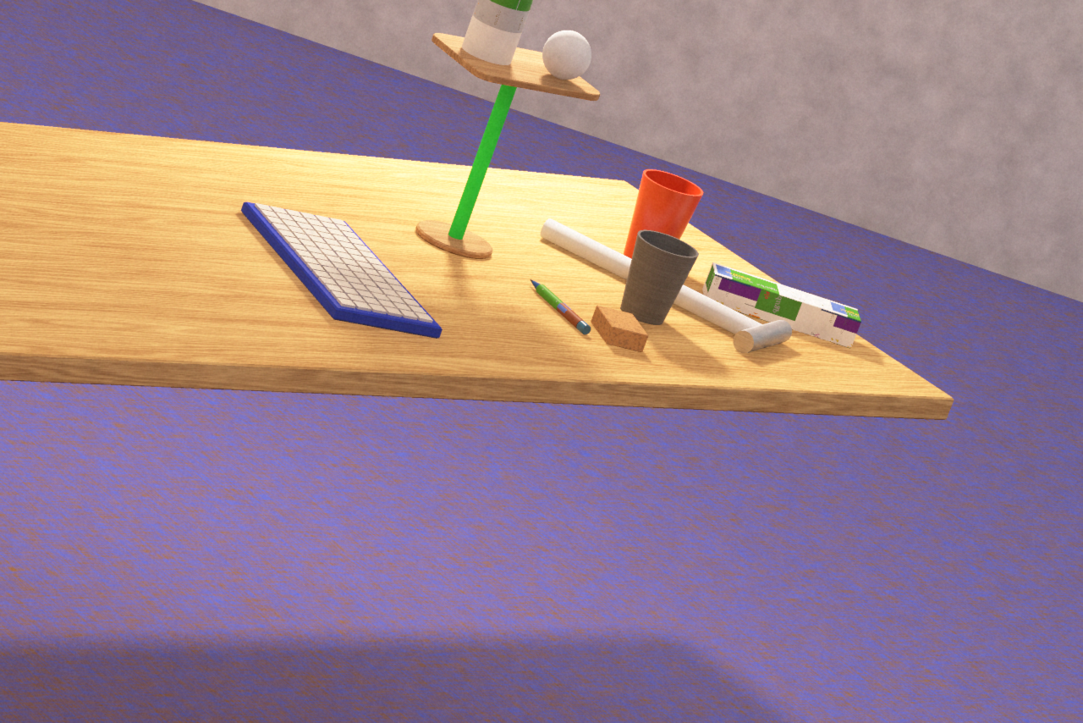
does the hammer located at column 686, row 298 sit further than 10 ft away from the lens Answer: Yes.
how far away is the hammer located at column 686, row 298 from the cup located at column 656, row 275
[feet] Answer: 0.4
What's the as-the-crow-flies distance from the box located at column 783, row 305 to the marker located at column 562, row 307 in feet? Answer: 1.2
